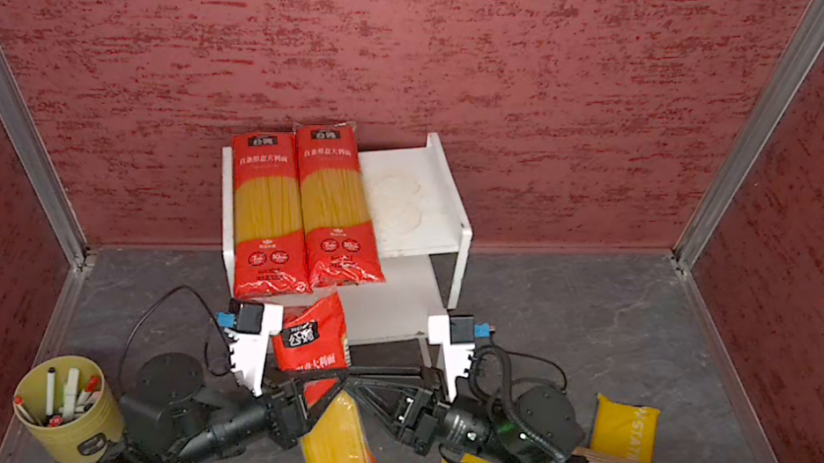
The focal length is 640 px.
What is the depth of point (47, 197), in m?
1.14
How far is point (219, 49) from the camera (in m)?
0.94
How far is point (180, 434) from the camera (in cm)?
55.9
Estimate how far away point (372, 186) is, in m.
0.84
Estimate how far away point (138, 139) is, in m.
1.08
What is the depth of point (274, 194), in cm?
79.5
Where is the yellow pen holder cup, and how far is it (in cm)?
(51, 393), 89.7 cm
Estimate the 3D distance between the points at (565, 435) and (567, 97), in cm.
62.6
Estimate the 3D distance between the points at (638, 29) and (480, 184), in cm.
33.6
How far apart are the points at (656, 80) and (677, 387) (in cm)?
49.0
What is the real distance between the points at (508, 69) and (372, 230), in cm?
38.8
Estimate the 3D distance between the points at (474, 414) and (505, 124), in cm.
57.7
